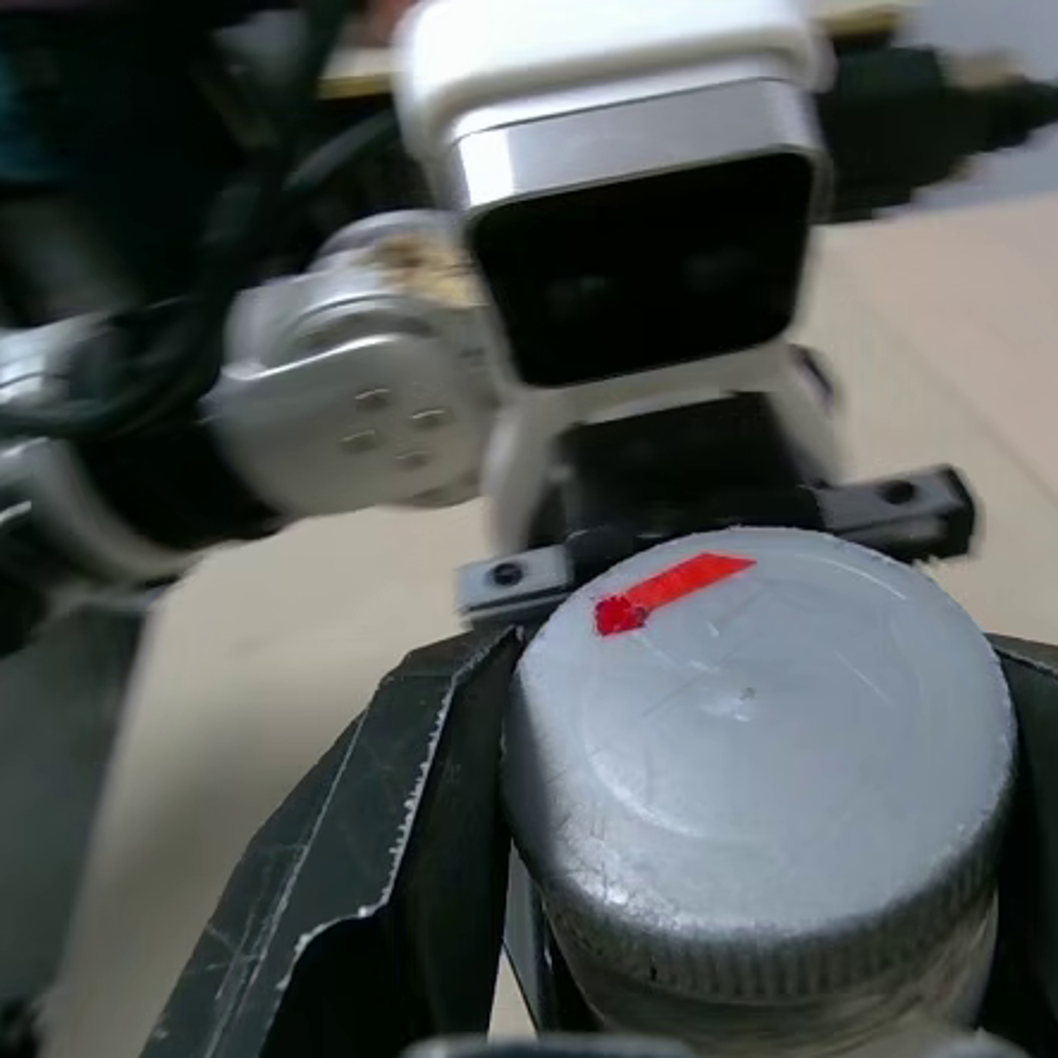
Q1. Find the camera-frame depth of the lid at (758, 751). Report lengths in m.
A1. The camera is 0.081 m from the lid at (758, 751).

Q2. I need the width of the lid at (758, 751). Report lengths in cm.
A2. My estimate is 4.3 cm.

